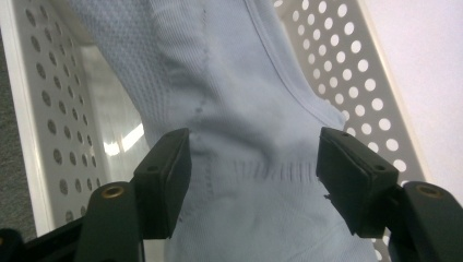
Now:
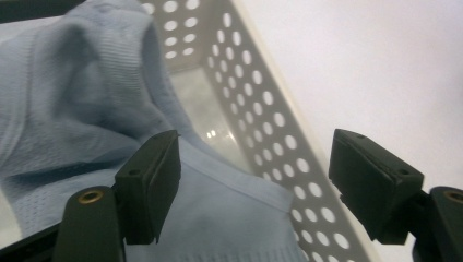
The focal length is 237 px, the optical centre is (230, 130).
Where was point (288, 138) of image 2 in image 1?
[368, 81]
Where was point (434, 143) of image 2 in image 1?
out of view
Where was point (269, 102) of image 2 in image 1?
[356, 50]
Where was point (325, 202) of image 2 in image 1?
[392, 134]
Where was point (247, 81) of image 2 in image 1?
[336, 32]
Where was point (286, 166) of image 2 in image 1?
[358, 107]
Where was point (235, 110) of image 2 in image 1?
[312, 60]
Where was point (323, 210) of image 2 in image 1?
[388, 141]
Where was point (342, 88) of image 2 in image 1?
[401, 60]
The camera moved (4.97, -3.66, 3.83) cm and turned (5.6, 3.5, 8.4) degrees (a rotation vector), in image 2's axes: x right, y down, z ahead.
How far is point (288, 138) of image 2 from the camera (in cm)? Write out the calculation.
Match in image 1: (368, 81)
Lens distortion: small
With the camera's turn undone = (368, 81) rotated by (-5.6, -3.5, -8.4) degrees = (341, 88)
Disparity in x = 341 − 288 = 53 px
Pixels from centre = 341 − 230 = 111 px
Depth = (focal length × move right − pixels from centre × move ahead) ÷ disparity = (237 × 4.97 − 111 × 3.83) ÷ 53 = (1177.89 − 425.13) ÷ 53 = 752.76 ÷ 53 = 14.2 cm
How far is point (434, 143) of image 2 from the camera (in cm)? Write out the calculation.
Match in image 1: out of view, so can't triangulate
Depth by eye ≈ 27.2 cm
